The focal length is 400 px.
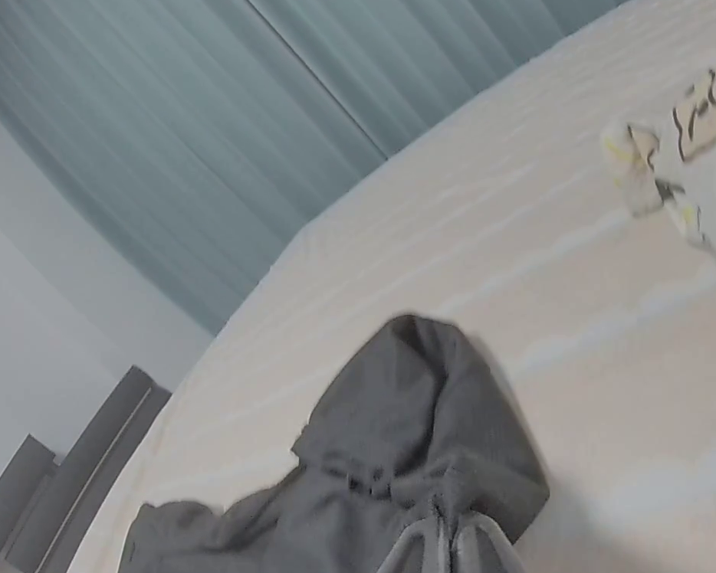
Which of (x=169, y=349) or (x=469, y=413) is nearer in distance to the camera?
(x=469, y=413)

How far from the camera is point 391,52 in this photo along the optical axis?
1286mm

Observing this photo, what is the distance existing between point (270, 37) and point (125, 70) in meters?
0.765

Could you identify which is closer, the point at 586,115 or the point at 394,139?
the point at 586,115

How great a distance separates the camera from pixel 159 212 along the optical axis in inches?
80.61

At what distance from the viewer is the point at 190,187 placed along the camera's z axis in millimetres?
1897

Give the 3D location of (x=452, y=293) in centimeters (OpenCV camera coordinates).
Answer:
(6.4, 0.5, 26.3)

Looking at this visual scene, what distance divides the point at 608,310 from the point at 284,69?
158.4 centimetres

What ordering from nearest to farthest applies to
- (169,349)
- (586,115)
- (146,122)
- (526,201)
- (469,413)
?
(469,413)
(526,201)
(586,115)
(146,122)
(169,349)

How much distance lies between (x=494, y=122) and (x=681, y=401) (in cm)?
57.8

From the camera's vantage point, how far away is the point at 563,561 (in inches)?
3.57

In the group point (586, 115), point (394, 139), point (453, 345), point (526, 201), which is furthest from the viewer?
point (394, 139)

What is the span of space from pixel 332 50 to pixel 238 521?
1501mm

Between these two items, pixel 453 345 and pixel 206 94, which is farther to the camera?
pixel 206 94

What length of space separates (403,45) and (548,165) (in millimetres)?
1201

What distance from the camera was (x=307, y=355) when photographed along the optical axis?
0.392m

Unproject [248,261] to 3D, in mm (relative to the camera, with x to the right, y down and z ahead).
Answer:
(-567, -130, 2068)

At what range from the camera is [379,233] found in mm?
542

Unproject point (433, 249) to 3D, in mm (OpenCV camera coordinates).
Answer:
(67, -34, 353)

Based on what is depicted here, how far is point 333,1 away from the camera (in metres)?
1.235

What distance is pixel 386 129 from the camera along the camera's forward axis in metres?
1.458

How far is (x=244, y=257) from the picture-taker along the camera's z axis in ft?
6.774

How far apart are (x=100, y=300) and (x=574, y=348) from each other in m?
2.488
